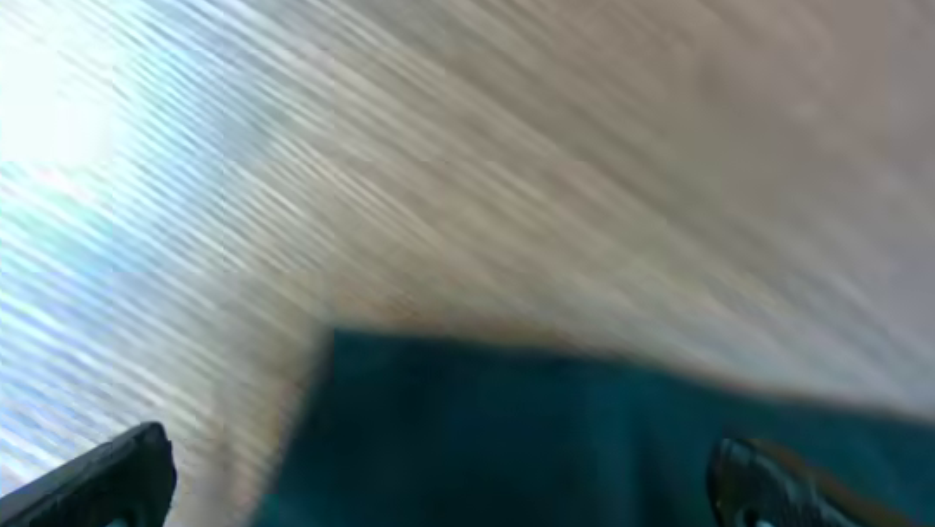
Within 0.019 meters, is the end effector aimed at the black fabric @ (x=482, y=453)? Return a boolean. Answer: False
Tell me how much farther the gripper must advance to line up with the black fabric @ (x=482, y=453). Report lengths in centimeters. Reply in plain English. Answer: Only counting the approach direction, the black fabric @ (x=482, y=453) is forward of the fingertip plane by 3.7 centimeters.
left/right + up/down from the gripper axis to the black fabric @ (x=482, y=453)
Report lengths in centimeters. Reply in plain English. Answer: To center the black fabric @ (x=482, y=453) on the tool axis, the gripper moves 1.0 centimeters right and 3.8 centimeters down.
